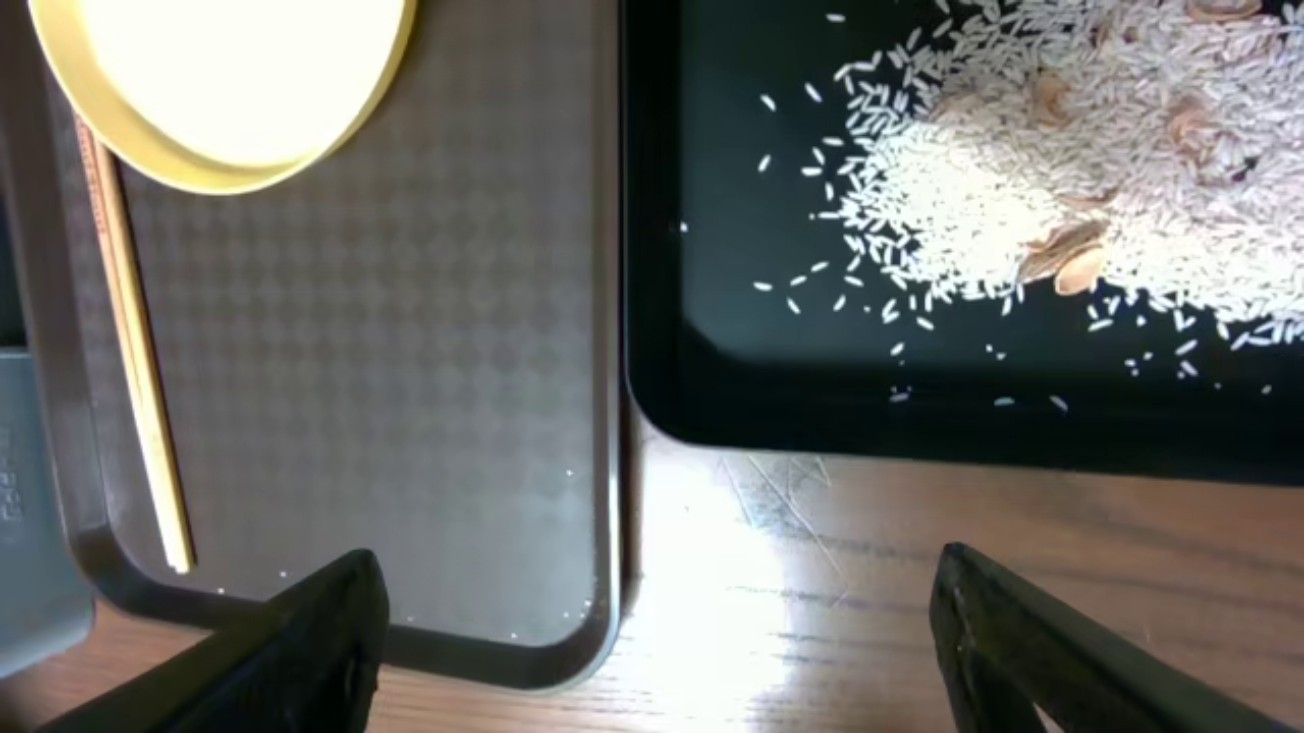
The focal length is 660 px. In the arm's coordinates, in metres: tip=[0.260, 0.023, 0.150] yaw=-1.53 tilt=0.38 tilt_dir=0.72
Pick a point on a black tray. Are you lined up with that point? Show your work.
Black tray: pixel (758, 377)
Going straight down, the gripper lands at: (750, 400)
Gap right in the picture ≈ 0.003 m
Gap up in the picture ≈ 0.008 m
Picture right, in the arm's axes = (cos(yaw), sin(yaw)) = (cos(-1.53), sin(-1.53)) = (0.041, -0.999)
Picture up, in the arm's axes = (-sin(yaw), cos(yaw)) = (0.999, 0.041)
Move = gap right * picture right + gap up * picture up = 0.003 * (0.041, -0.999) + 0.008 * (0.999, 0.041) = (0.008, -0.003) m
Target = tip + move = (0.260, 0.023) + (0.008, -0.003) = (0.268, 0.020) m
Distance to move = sqrt(0.008^2 + (-0.003)^2) = 0.009 m
Lined up (within 0.02 m)? 0.009 < 0.02, so yes
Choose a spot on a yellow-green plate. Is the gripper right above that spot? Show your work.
Yellow-green plate: pixel (225, 88)
Going straight down, the gripper lands at: (750, 400)
Gap right in the picture ≈ -0.228 m
Gap up in the picture ≈ 0.124 m
Picture right, in the arm's axes = (cos(yaw), sin(yaw)) = (cos(-1.53), sin(-1.53)) = (0.041, -0.999)
Picture up, in the arm's axes = (-sin(yaw), cos(yaw)) = (0.999, 0.041)
Move = gap right * picture right + gap up * picture up = -0.228 * (0.041, -0.999) + 0.124 * (0.999, 0.041) = (0.115, 0.233) m
Target = tip + move = (0.260, 0.023) + (0.115, 0.233) = (0.375, 0.256) m
Distance to move = sqrt(0.115^2 + 0.233^2) = 0.260 m
Lined up (within 0.02 m)? 0.260 >= 0.02, so no
